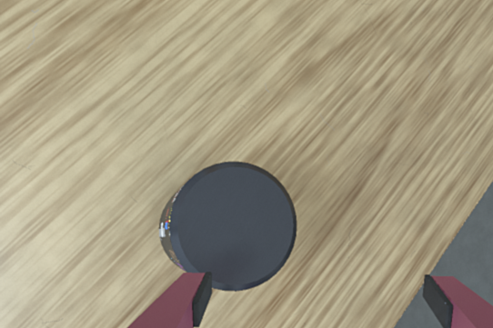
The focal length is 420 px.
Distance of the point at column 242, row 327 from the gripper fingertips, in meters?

roughly 0.226 meters

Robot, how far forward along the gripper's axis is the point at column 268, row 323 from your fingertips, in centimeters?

About 19.0 centimeters along the axis.

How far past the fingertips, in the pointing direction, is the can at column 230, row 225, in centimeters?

Still 9.9 centimeters.

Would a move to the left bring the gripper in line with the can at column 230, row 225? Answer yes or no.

yes

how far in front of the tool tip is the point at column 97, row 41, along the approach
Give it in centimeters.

21.8 centimeters.

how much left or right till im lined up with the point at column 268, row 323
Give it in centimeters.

Roughly 2.6 centimeters left for the point at column 268, row 323.

